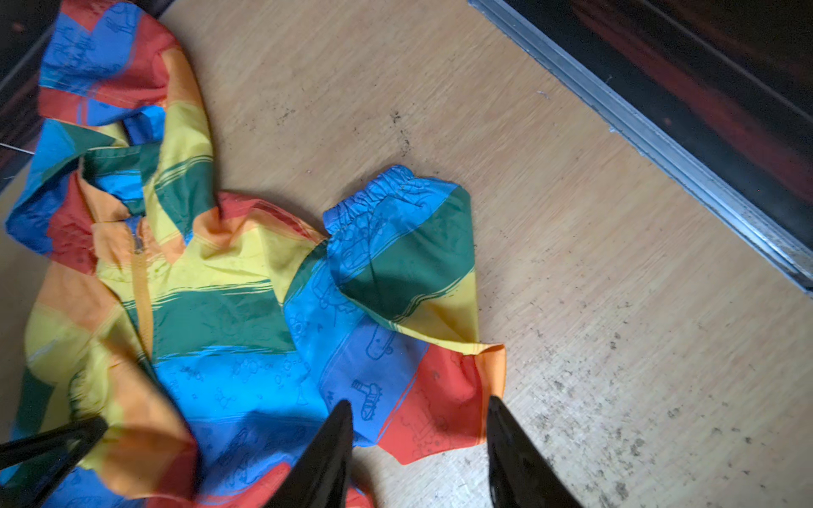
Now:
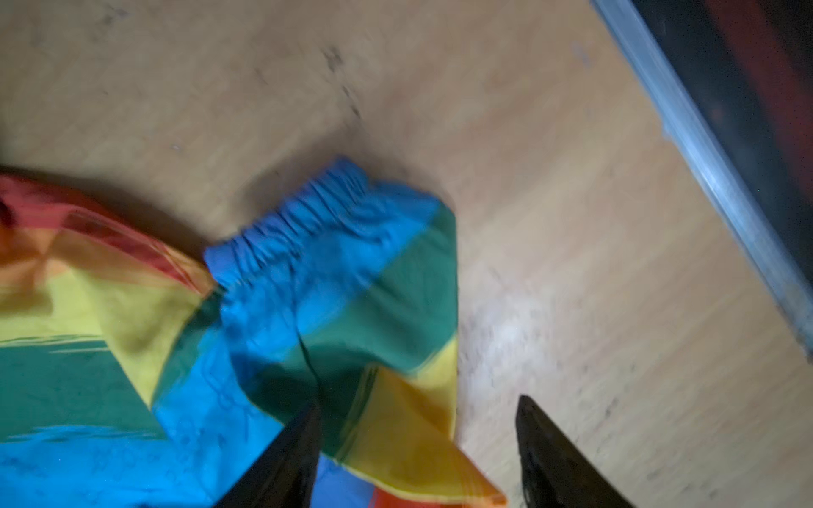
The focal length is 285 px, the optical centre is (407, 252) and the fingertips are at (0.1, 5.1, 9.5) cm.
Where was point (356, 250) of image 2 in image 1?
[405, 209]
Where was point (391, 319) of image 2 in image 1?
[427, 252]
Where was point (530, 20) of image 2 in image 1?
[508, 81]
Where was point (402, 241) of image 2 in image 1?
[434, 205]
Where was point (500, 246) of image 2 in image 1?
[503, 213]
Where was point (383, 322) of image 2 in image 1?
[422, 253]
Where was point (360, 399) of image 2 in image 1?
[408, 311]
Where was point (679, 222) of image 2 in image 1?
[638, 187]
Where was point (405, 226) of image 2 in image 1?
[435, 196]
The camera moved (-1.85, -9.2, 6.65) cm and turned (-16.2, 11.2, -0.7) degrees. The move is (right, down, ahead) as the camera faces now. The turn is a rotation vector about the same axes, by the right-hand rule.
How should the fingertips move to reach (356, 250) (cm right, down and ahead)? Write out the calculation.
In image 1: (405, 209)
Lens distortion: small
With the camera's turn undone = (405, 209) rotated by (16.2, -11.2, 0.7) degrees = (346, 118)
Shift in y = 118 − 250 = -132 px
Pixels from centre = 118 − 252 = -134 px
Depth = (focal length × move down − pixels from centre × move ahead) / shift = (285 × (-9.2) − (-134) × 6.65) / (-132) = (-2622 − (-891.1)) / (-132) = -1730.9 / (-132) = 13.1 cm
Right of the camera = (x − centre x) × depth / focal length = (356 − 407) × 13.1 / 285 = -2.3 cm
Down from the camera = (y − centre y) × depth / focal length = (250 − 252) × 13.1 / 285 = -0.1 cm
Offset = (right, down, depth) − fingertips = (-2.3, -0.1, 13.1) − (0.1, 5.1, 9.5) = (-2.4, -5.2, 3.6) cm
Between the fingers? no
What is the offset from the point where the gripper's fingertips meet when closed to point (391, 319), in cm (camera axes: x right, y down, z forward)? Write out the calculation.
In image 1: (427, 252)
Lens distortion: small
With the camera's turn undone = (427, 252) rotated by (16.2, -11.2, 0.7) degrees = (371, 169)
Shift in y = 169 − 319 = -150 px
Pixels from centre = 169 − 252 = -83 px
Depth = (focal length × move down − pixels from centre × move ahead) / shift = (285 × (-9.2) − (-83) × 6.65) / (-150) = (-2622 − (-551.95)) / (-150) = -2070.05 / (-150) = 13.8 cm
Right of the camera ≈ -0.8 cm
Down from the camera ≈ 3.0 cm
Offset = (right, down, depth) − fingertips = (-0.8, 3.0, 13.8) − (0.1, 5.1, 9.5) = (-0.9, -2.1, 4.3) cm
Between the fingers? no
